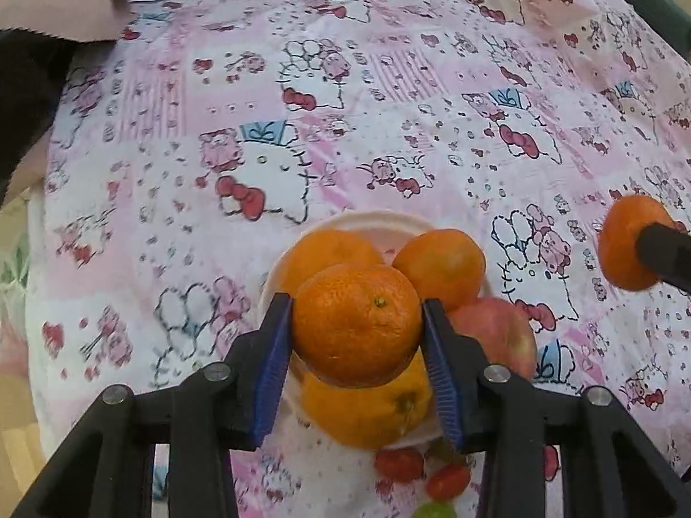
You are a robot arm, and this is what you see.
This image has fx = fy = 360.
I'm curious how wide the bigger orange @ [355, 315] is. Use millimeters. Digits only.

40

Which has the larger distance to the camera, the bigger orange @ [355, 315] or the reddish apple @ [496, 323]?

reddish apple

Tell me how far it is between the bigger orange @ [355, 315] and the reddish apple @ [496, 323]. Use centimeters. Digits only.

14.4

